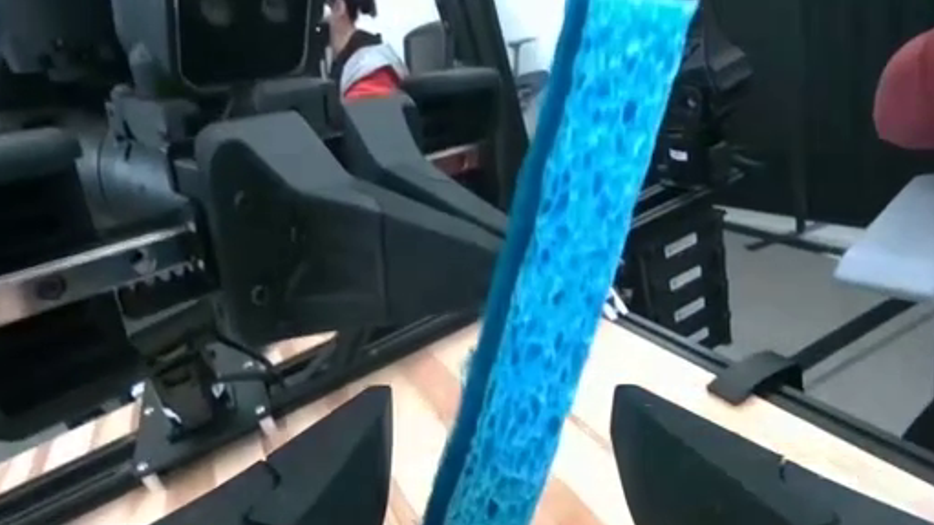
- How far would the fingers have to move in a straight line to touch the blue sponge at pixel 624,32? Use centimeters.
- 6.6 cm
